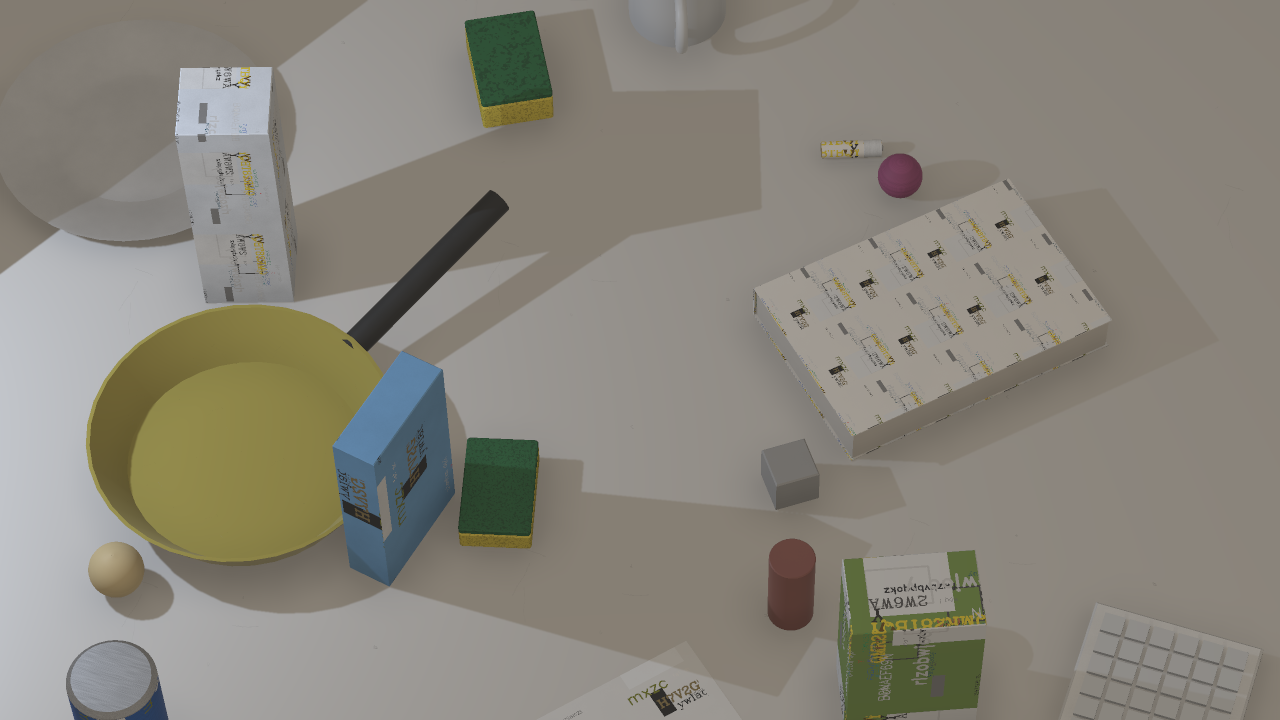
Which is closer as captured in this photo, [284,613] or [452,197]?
[284,613]

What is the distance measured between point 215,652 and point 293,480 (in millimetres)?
161

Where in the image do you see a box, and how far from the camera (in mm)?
(237, 183), 2946 mm

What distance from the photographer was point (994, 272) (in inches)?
119.66

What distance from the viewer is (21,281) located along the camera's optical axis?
10.142 ft

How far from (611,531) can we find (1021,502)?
0.319 m

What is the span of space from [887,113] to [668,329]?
0.937 ft

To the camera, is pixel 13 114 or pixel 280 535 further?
pixel 13 114

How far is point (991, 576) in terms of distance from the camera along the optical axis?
2.918m

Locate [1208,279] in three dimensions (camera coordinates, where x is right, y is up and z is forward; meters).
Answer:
(0.459, 0.065, 3.076)

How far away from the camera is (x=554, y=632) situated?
9.499ft

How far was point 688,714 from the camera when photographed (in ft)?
9.359

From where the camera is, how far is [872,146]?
3141mm

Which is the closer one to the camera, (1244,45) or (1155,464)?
(1155,464)

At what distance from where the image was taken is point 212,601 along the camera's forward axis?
2915 millimetres

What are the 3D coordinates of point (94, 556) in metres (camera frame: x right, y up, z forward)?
(-0.415, -0.149, 2.897)

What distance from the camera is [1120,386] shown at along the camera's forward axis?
3.017 m

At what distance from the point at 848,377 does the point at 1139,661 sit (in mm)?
325
